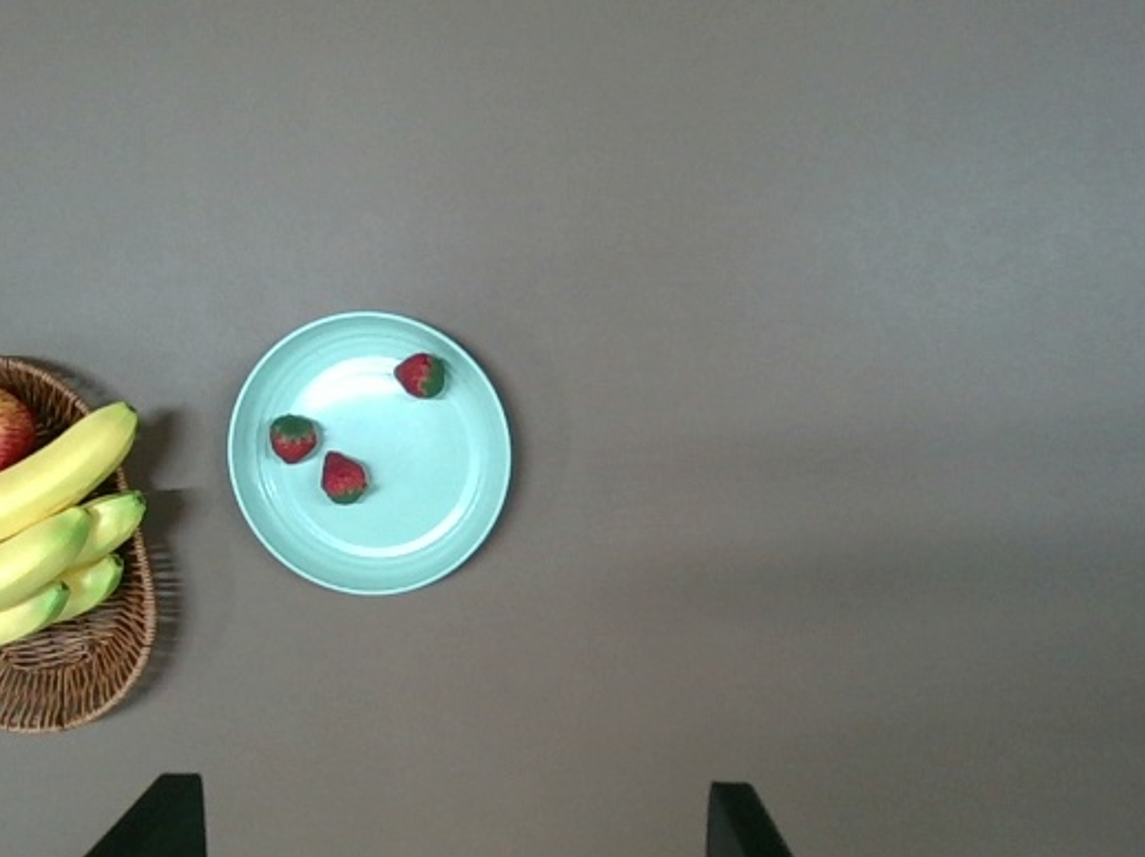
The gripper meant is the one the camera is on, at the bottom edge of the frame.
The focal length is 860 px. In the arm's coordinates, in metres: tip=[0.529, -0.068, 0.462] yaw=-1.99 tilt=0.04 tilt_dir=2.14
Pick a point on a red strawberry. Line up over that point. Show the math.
Red strawberry: at (418, 372)
Going straight down, the gripper lands at: (513, 513)
Offset right in the image ≈ -0.060 m
Offset up in the image ≈ 0.102 m
Image right, in the arm's axes = (cos(yaw), sin(yaw)) = (cos(-1.99), sin(-1.99)) = (-0.407, -0.913)
Image up, in the arm's axes = (-sin(yaw), cos(yaw)) = (0.913, -0.407)
Move = offset right × image right + offset up × image up = -0.060 × (-0.407, -0.913) + 0.102 × (0.913, -0.407) = (0.118, 0.013) m
New position = tip + move = (0.529, -0.068) + (0.118, 0.013) = (0.647, -0.055) m
Length of the move = √(0.118² + 0.013²) = 0.119 m
Already lined up (within 0.02 m)? 0.119 ≥ 0.02, so no
